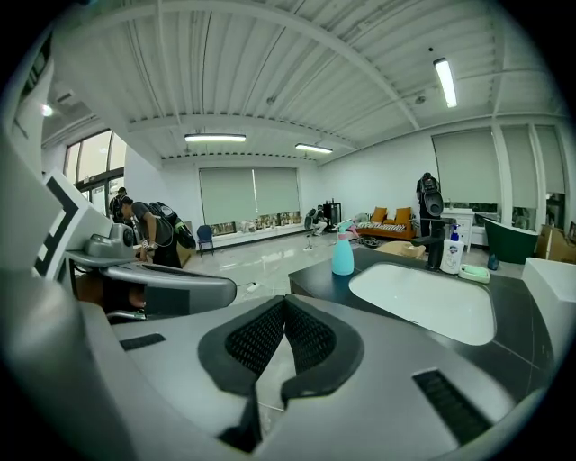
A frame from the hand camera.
**Tell me the distance from the viewpoint to the spot at pixel <386, 122>.
[A] 3.16 meters
[B] 2.22 meters**
B

**Is the spot at pixel <400, 136> in excess of 5.6 meters from the lens?
[A] No
[B] Yes**
A

**Range to the spot at pixel <397, 272>?
[A] 1.86 meters
[B] 0.88 meters
[C] 0.41 meters**
C

**Which has the larger depth value, the spot at pixel <337, 122> or the spot at pixel <305, 293>?
[A] the spot at pixel <305, 293>
[B] the spot at pixel <337, 122>**
B

